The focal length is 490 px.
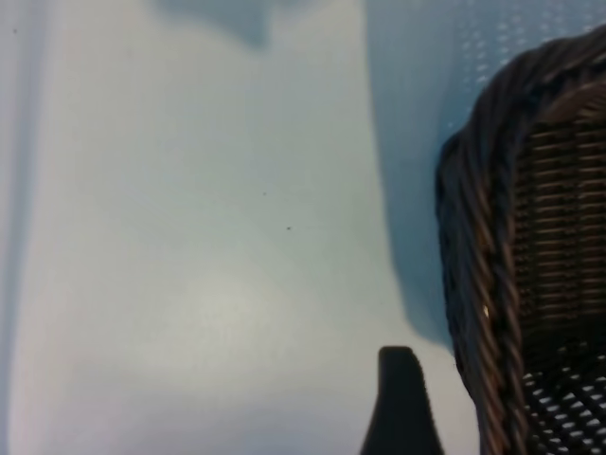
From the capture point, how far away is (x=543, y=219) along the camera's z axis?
26.3 centimetres

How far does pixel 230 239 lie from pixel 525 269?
0.16 meters

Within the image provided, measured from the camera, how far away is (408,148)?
0.25m

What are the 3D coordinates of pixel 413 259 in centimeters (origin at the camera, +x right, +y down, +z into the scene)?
(5.7, 2.5, 27.1)

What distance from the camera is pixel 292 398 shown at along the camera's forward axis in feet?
0.93

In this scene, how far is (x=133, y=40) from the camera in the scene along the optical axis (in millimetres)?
223

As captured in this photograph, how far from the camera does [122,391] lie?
267 millimetres

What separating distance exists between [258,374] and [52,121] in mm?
168

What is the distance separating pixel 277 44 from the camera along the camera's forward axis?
22.9cm

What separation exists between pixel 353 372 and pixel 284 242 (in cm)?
9.1

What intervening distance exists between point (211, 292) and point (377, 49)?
148mm

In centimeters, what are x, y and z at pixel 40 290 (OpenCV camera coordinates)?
(-13.3, 3.8, 24.5)

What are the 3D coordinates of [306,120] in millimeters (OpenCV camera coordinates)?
(-2, -46, 240)

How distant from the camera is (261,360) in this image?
275 mm

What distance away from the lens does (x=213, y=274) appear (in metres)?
0.26

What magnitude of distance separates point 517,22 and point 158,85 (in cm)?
17.7

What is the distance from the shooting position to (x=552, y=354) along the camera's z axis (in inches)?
11.10

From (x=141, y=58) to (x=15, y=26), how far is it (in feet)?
0.17
